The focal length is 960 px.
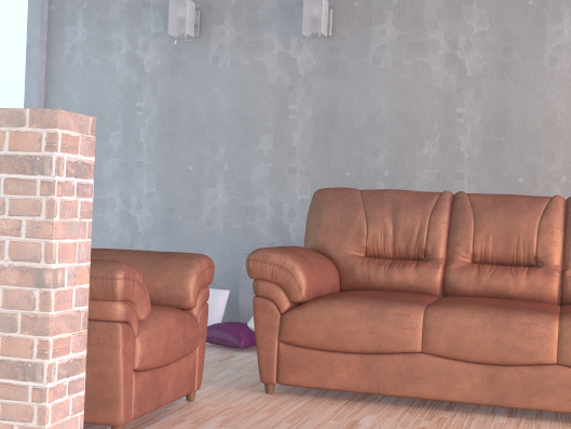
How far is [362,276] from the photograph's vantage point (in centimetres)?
475

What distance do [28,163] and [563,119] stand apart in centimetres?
390

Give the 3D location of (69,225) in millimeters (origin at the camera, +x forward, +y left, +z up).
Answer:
(2499, 560, -28)

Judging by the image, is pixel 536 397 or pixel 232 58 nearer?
pixel 536 397

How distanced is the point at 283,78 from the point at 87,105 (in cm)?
137

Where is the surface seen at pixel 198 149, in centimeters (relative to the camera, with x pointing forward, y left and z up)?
(623, 57, 42)

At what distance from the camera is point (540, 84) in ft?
18.5

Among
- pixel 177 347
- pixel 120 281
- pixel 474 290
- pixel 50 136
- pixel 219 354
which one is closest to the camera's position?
pixel 50 136

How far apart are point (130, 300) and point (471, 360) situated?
150cm

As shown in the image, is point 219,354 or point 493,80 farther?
point 493,80

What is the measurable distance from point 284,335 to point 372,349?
0.40 m

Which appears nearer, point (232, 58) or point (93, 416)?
point (93, 416)

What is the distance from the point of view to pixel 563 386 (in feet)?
12.8

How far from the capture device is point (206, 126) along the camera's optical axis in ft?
20.4

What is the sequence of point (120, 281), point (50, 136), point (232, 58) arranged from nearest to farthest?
point (50, 136)
point (120, 281)
point (232, 58)

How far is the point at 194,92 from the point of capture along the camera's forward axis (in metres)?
6.24

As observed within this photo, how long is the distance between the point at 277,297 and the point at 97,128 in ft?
8.80

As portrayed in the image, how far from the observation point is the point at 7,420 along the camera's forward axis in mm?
2458

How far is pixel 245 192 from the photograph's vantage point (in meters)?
6.14

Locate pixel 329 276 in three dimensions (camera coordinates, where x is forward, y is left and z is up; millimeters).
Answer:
(4649, -216, -300)

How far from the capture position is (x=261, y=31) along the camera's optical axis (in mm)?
6116

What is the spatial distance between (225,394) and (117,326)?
1.07 meters

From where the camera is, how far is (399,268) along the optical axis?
470cm
